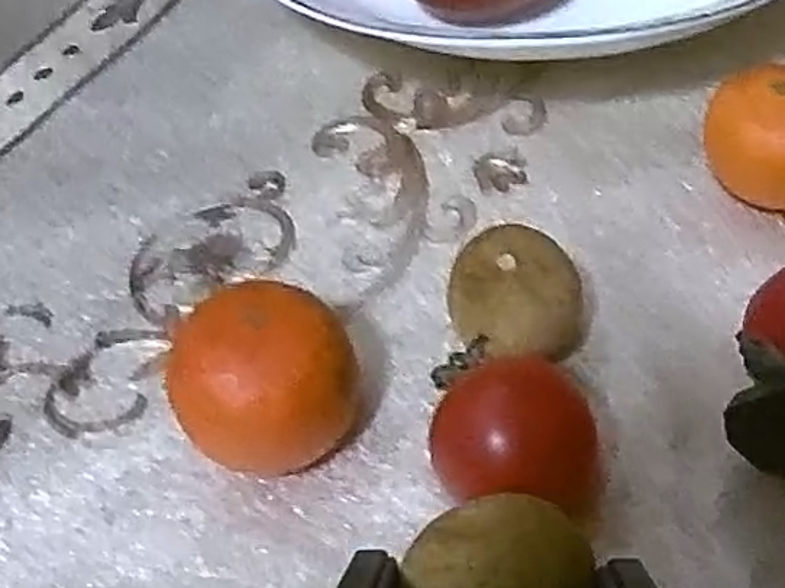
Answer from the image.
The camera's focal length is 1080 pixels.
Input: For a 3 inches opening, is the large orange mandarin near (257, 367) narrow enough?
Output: yes
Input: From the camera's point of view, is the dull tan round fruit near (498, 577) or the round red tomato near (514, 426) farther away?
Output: round red tomato
